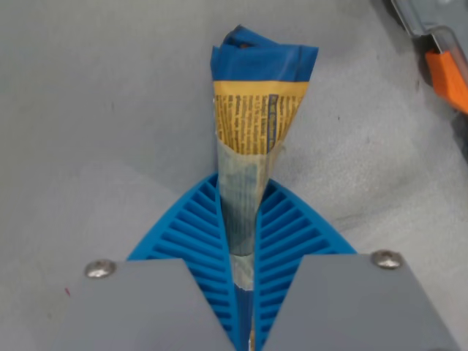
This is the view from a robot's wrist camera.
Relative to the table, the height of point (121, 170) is 0.0cm.
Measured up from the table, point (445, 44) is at 1.7cm.
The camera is 18.6cm above the table.
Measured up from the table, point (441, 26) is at 1.9cm.
